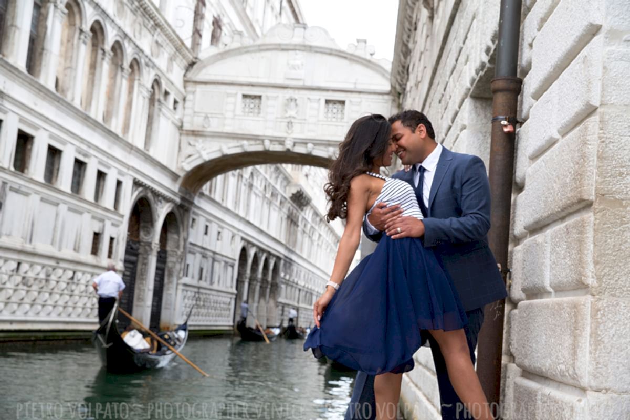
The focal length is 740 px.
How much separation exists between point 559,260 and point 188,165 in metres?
15.5

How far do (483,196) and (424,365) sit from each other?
114 inches

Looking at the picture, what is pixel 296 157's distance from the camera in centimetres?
1753

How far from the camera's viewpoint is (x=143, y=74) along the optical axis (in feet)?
49.2

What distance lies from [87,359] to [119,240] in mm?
5117

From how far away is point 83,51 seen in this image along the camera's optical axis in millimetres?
12422

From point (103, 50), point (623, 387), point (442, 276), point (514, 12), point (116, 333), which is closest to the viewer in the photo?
point (623, 387)

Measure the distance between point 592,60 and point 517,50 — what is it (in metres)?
1.05

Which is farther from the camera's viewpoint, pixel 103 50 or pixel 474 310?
pixel 103 50

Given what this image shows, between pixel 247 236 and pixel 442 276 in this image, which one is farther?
pixel 247 236

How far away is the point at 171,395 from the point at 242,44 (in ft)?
37.8

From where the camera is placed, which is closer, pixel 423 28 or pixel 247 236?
pixel 423 28

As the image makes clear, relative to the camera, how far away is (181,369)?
9.36 metres

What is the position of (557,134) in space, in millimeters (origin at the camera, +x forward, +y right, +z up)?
(2314, 756, 236)

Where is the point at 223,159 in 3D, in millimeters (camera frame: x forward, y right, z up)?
(17438, -2137, 1176)

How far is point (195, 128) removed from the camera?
56.4 ft

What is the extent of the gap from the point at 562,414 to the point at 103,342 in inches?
272

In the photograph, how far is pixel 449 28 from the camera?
5336mm

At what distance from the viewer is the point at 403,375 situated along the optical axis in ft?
21.4

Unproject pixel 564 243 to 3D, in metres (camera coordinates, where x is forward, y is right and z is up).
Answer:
(2.13, 0.71, -0.10)

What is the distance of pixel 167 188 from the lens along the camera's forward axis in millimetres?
16703

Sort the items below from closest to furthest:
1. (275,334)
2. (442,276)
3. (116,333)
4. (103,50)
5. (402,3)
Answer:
(442,276) < (116,333) < (402,3) < (103,50) < (275,334)

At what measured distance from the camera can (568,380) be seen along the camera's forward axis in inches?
77.9
